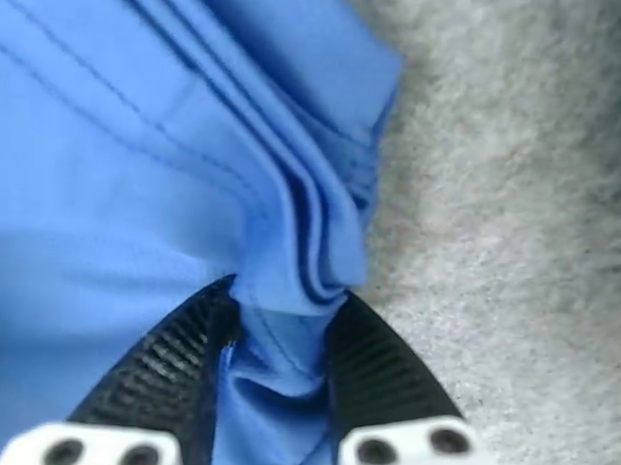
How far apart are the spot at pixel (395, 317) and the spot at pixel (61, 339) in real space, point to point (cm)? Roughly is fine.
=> 10cm
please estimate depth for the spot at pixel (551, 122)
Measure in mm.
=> 90mm
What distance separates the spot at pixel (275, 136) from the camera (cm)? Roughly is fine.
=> 10cm
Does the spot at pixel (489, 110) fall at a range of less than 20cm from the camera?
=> yep
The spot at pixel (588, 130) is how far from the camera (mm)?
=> 91mm
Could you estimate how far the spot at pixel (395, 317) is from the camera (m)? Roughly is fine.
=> 0.12m
